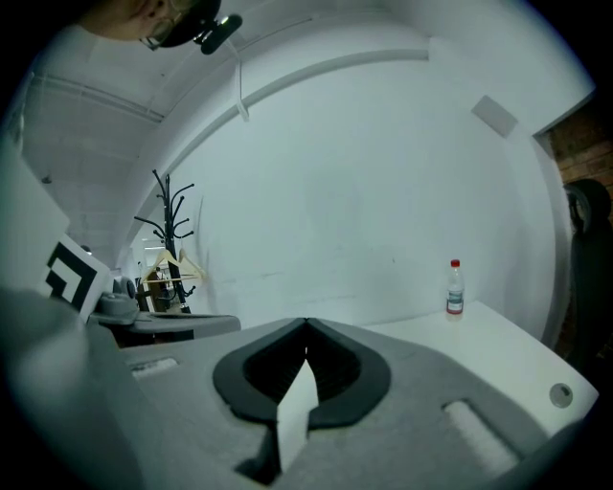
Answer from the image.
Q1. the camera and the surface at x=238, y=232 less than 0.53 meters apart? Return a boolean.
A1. false

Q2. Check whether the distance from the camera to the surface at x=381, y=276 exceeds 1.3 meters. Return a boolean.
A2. false

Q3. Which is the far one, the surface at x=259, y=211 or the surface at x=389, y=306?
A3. My answer is the surface at x=259, y=211.

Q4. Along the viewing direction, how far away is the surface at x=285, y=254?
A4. Estimated at 0.669 meters.

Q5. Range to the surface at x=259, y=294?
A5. Approximately 0.731 meters.

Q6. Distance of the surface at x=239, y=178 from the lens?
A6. Maybe 0.750 meters.

